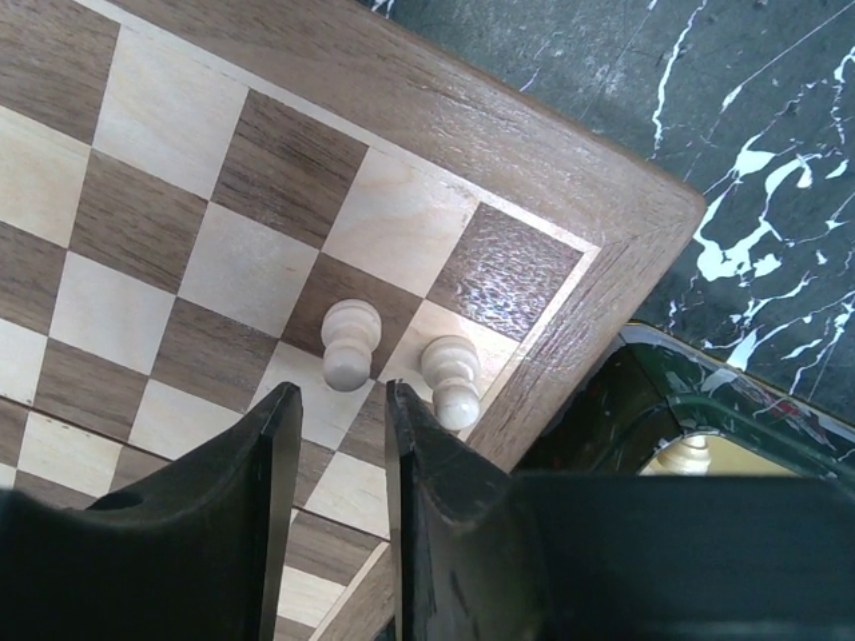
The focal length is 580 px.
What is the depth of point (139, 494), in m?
0.077
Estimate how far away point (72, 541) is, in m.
0.043
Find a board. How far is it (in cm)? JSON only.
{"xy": [115, 179], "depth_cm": 14.4}
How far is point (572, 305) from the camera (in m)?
0.156
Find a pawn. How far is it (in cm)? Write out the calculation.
Location: (350, 326)
Edges: (323, 345), (377, 345)
Size in the image = 377 − 323 = 54 px
Actual size ≈ 1.5 cm
Distance = focal length × actual size / size in the image = 580 × 1.5 / 54 = 16.1 cm
